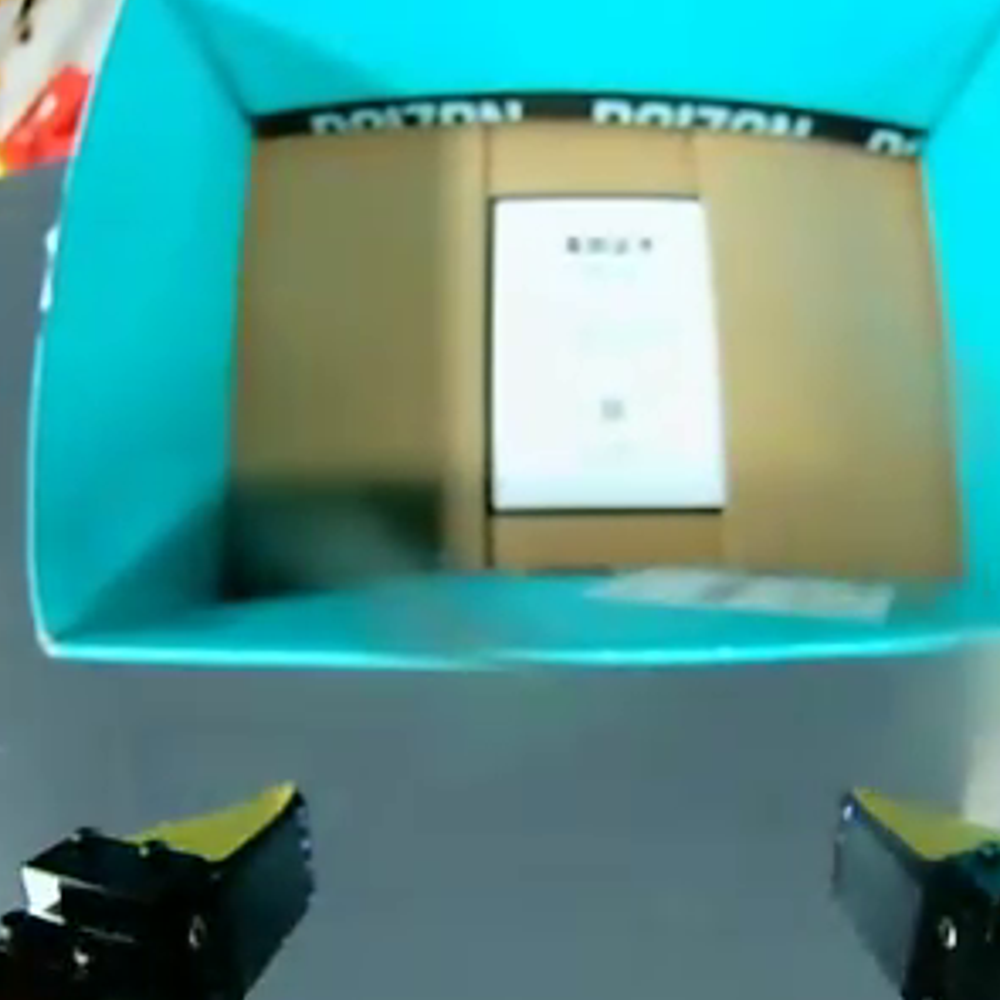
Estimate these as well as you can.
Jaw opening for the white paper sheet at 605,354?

Approx. 115 mm

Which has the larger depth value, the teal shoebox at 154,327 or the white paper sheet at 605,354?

The white paper sheet

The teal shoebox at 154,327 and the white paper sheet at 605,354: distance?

Approx. 214 mm

